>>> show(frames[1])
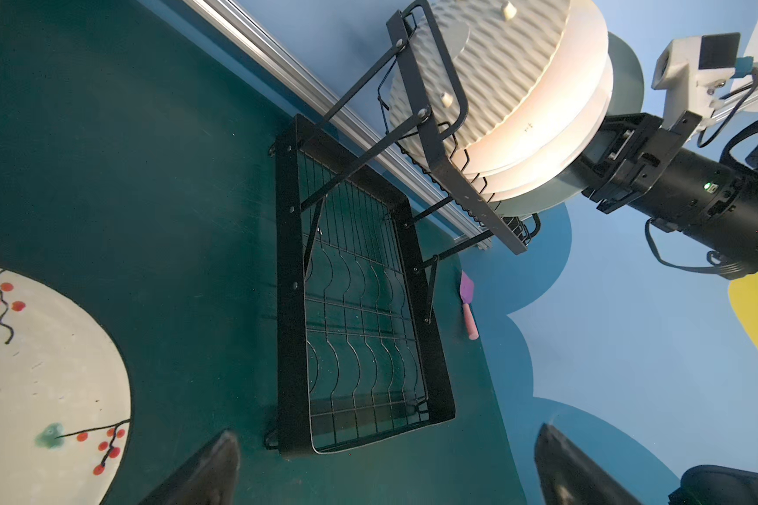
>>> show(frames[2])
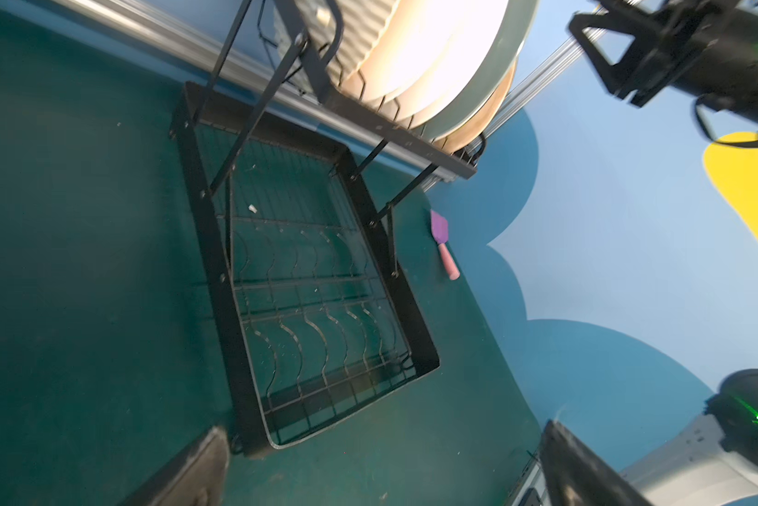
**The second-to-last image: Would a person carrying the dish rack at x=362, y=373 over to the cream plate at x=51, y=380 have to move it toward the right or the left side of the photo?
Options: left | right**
left

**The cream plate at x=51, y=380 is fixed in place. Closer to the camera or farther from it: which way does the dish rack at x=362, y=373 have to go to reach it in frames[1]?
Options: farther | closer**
closer

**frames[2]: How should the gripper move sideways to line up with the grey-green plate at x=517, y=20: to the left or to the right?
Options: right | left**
right

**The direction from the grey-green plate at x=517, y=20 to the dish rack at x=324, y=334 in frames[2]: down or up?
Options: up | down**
down

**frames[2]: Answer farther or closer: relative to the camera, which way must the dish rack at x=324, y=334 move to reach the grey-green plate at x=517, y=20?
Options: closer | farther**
closer

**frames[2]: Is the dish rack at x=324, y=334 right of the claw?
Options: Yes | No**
No

